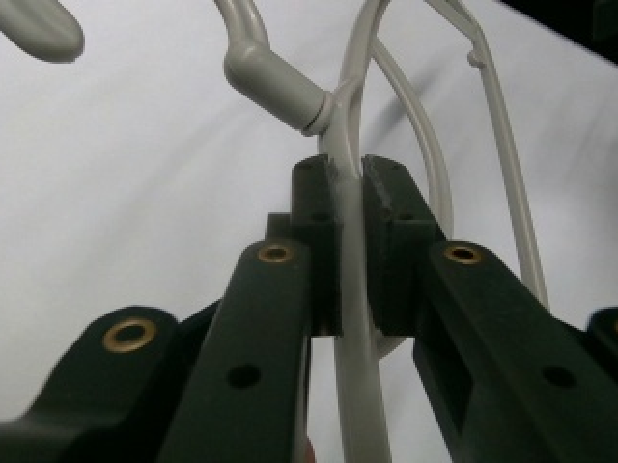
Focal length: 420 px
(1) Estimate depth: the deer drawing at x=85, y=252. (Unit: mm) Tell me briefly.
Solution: No deer drawing in view, so I can't say.
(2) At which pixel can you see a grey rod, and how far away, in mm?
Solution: x=348, y=290, 91 mm
